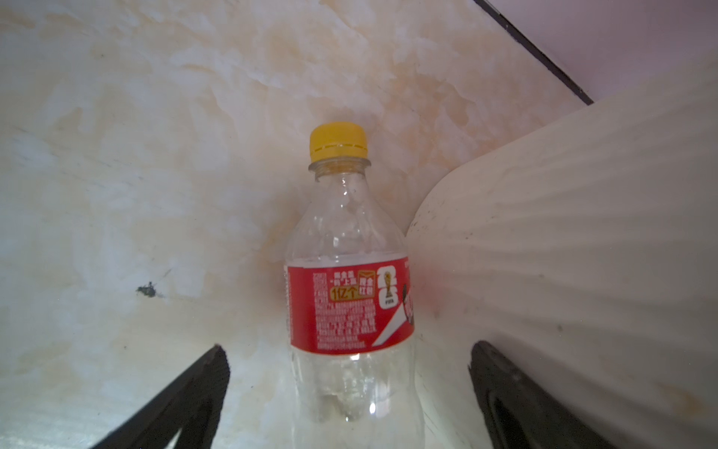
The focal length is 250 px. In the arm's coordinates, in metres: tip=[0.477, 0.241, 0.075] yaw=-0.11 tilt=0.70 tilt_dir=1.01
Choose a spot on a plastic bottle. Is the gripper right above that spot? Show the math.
Plastic bottle: at (347, 264)
Spot straight below the gripper: (344, 355)
Gap right in the image ≈ 0.001 m
Gap up in the image ≈ 0.032 m
Image right, in the arm's axes = (cos(yaw), sin(yaw)) = (cos(-0.11), sin(-0.11)) = (0.994, -0.110)
Image up, in the arm's axes = (-sin(yaw), cos(yaw)) = (0.110, 0.994)
Move = gap right · image right + gap up · image up = 0.001 · (0.994, -0.110) + 0.032 · (0.110, 0.994) = (0.005, 0.032) m
Target = tip + move = (0.477, 0.241) + (0.005, 0.032) = (0.482, 0.273) m
Length of the move = √(0.005² + 0.032²) = 0.032 m
Lined up (within 0.02 m)? 0.032 ≥ 0.02, so no
